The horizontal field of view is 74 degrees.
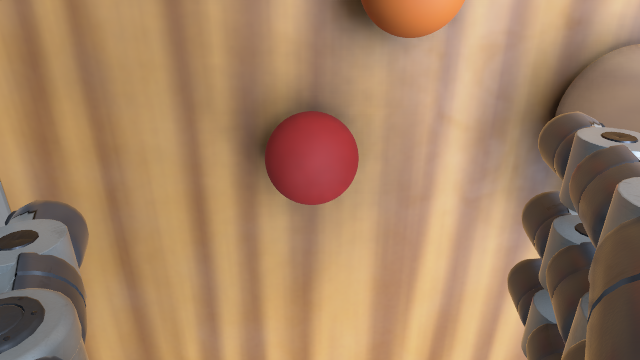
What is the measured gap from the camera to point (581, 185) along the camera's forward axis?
110mm

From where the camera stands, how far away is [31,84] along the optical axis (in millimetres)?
229

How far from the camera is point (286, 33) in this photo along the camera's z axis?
225 millimetres

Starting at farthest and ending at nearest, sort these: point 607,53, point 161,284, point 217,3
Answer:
point 161,284, point 607,53, point 217,3

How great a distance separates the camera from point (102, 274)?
0.28 meters

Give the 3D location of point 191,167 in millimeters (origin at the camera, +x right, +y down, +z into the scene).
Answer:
(-76, -7, 254)

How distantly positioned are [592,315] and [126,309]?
0.29 m

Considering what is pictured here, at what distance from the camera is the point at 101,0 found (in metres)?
0.21

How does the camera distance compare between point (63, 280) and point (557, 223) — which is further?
point (557, 223)

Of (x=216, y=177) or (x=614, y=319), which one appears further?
(x=216, y=177)

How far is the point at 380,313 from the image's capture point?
30.8 centimetres

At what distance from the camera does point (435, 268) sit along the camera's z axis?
0.29 meters

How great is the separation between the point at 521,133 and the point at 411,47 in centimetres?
8.7

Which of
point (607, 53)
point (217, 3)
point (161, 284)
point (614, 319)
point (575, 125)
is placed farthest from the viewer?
point (161, 284)

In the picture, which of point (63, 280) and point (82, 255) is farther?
point (82, 255)

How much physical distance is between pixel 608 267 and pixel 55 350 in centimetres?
10.6

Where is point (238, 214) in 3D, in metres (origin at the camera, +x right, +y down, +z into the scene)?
(-0.051, 0.022, 0.268)

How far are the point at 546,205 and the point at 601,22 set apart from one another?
14.2cm

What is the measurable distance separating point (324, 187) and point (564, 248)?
10.9cm

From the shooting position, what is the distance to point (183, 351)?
0.31 metres

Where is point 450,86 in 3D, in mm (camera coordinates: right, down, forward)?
(74, -53, 242)

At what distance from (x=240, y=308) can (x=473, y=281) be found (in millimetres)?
164

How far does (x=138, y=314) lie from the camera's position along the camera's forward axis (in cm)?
29.7
